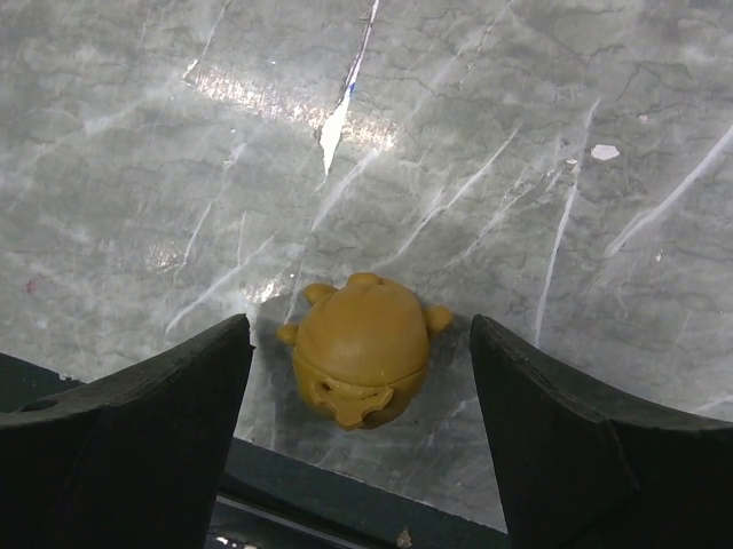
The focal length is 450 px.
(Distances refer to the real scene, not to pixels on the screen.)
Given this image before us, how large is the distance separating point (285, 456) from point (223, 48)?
0.147m

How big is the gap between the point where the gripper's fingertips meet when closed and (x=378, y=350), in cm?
4.4

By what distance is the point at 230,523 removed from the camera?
16.9 centimetres

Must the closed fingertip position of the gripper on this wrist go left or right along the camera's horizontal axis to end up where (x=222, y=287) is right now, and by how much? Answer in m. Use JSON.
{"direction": "left", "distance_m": 0.049}

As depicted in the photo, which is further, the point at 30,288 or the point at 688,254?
the point at 30,288

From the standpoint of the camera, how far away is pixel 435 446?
15.7 centimetres

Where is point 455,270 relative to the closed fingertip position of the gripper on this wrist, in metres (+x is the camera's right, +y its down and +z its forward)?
(0.032, -0.019, 0.001)

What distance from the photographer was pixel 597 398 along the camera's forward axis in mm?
80

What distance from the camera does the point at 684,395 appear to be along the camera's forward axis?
14.7 cm

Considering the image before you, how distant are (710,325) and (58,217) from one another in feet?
0.748

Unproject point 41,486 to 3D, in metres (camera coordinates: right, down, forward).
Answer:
(-0.044, 0.028, 0.058)

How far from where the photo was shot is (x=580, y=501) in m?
0.069

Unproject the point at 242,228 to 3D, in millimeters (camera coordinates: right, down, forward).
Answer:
(-46, -15, 156)

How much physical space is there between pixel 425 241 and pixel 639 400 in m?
0.084

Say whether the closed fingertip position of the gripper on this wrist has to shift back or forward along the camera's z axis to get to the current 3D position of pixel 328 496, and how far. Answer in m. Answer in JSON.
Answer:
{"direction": "forward", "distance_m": 0.019}

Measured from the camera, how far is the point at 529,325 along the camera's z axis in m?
0.150

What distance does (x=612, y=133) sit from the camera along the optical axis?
0.465 feet

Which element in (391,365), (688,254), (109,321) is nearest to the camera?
(391,365)

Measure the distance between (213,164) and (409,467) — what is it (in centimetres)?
12.6

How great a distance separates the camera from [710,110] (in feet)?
0.454

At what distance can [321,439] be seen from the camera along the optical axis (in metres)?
0.161

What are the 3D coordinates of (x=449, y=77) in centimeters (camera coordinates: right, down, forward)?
(2.4, -6.3, 14.5)

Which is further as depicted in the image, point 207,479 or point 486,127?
point 486,127

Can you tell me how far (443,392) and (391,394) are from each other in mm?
58

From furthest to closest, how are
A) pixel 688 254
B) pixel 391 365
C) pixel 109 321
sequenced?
pixel 109 321 > pixel 688 254 > pixel 391 365

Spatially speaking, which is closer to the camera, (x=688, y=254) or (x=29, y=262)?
(x=688, y=254)

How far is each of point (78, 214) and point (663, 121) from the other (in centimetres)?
20.1
